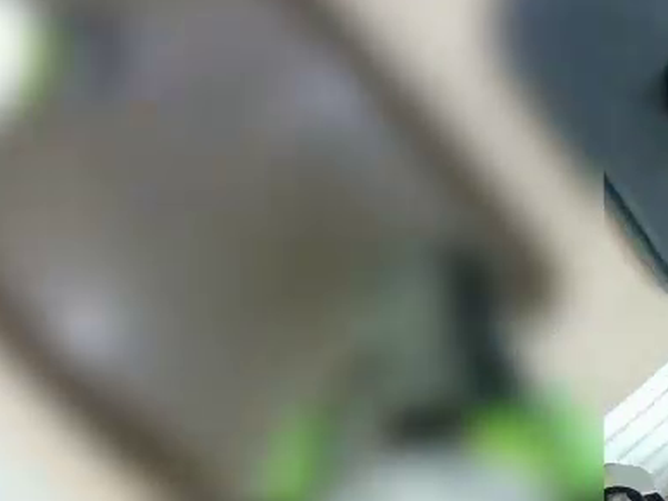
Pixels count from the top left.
1. What distance separates the spot at (x=294, y=73) from the camera?
approximately 33.1 cm
2. delta depth the spot at (x=613, y=455) vs the spot at (x=11, y=42)?
approximately 27.7 cm
3. Kindly provide the distance between the spot at (x=11, y=42) and the spot at (x=52, y=306).
approximately 16.3 cm
4. distance from camera to the spot at (x=641, y=189)?
approximately 35.5 cm
5. Guess how far the spot at (x=611, y=149) is from the lens.
approximately 34.7 cm
